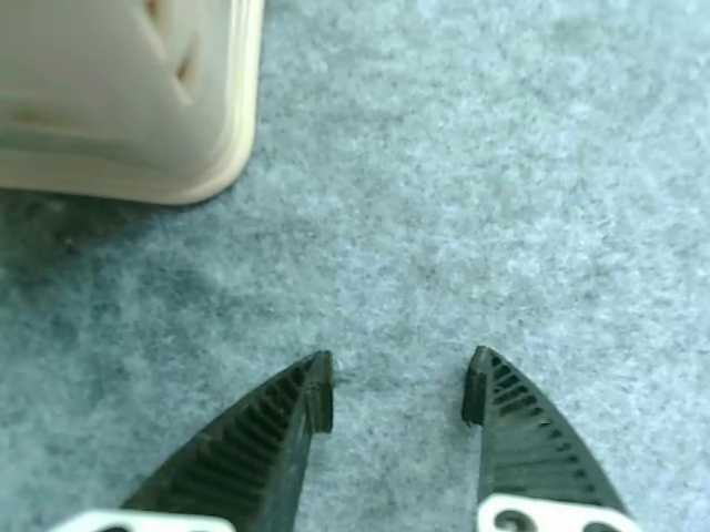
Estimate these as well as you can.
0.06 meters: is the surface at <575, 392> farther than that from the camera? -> Yes
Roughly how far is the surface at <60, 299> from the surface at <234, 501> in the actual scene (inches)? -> Roughly 4 inches.
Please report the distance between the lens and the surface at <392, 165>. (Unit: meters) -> Depth: 0.14 meters.
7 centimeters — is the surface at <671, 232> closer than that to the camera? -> No
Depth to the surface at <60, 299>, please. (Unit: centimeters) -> 14 centimeters.
